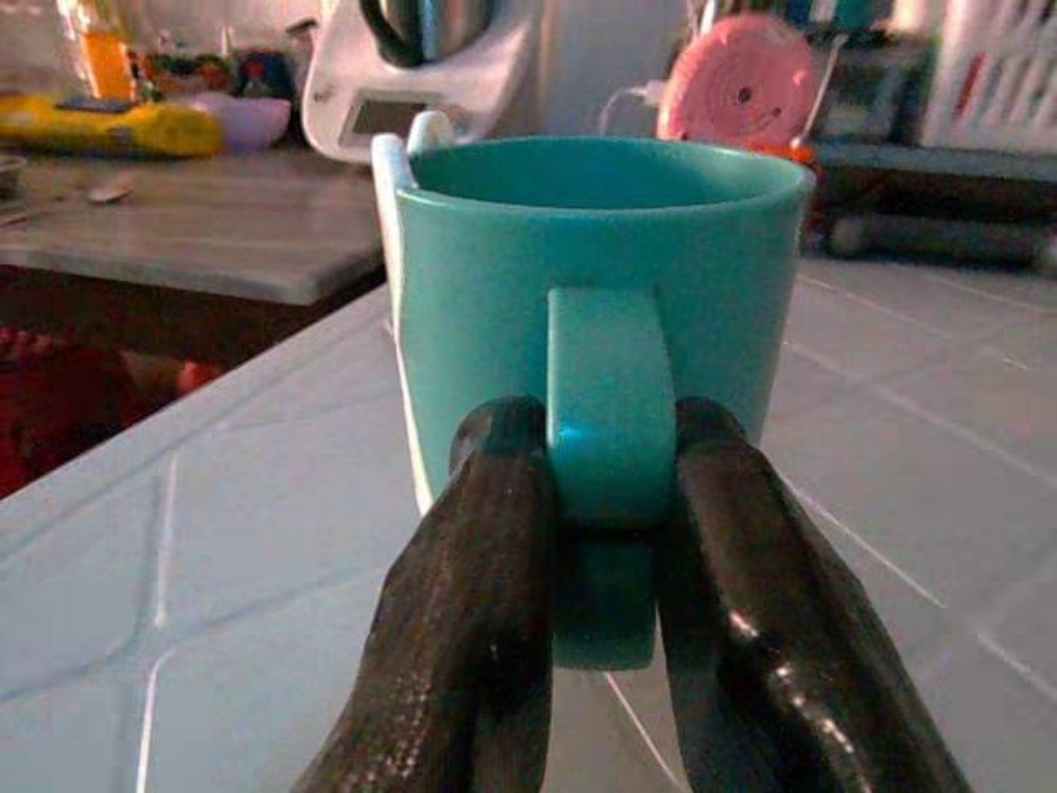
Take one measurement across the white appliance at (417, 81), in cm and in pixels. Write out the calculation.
True size ~ 29.4 cm
Edge pixels: (308, 81), (532, 81)
Size in pixels = 532 - 308 = 224 px
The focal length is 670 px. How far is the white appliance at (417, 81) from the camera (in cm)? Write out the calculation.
Depth = focal length * true size / size in pixels = 670 * 29.4 / 224 = 87.9 cm
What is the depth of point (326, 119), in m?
0.838
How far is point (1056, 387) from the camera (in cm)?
34.3
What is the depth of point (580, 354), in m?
0.086
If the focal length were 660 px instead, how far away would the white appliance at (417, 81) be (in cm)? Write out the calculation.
Depth = focal length * true size / size in pixels = 660 * 29.4 / 224 = 86.6 cm
